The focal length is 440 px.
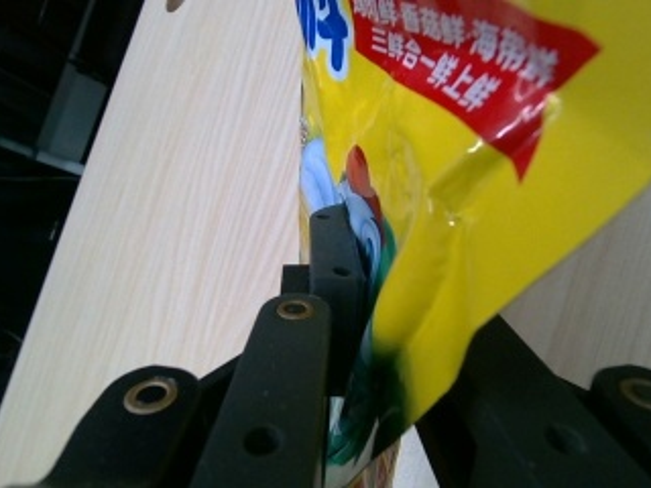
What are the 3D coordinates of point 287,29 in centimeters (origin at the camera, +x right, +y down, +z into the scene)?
(-2.6, -14.9, 30.5)

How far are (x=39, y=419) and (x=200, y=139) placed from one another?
30.1cm

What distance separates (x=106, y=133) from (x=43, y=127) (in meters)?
1.251

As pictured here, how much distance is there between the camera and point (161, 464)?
0.051 meters

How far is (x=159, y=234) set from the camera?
34.6 cm

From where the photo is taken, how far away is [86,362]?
14.62 inches

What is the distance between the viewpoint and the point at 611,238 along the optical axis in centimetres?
15.2

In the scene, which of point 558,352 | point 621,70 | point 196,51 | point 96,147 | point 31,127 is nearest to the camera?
point 621,70

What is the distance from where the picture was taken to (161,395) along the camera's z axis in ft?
0.209

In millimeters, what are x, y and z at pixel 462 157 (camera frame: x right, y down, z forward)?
(19, -12, 61)

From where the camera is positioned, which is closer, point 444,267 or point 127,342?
point 444,267

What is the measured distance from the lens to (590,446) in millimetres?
51

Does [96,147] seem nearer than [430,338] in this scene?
No

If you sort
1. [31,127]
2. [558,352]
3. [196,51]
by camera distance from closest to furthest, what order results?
[558,352] → [196,51] → [31,127]

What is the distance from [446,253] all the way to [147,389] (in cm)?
4.7

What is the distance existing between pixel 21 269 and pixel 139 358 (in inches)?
60.92

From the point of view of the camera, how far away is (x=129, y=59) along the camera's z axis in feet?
1.573

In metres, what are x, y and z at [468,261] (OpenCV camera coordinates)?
(0.019, 0.002, 0.060)

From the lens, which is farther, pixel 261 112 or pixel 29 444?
pixel 29 444

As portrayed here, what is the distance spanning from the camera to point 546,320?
15.9 cm

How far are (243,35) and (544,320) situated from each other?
0.299m

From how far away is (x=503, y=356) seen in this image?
68 mm

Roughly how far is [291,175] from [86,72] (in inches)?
46.41
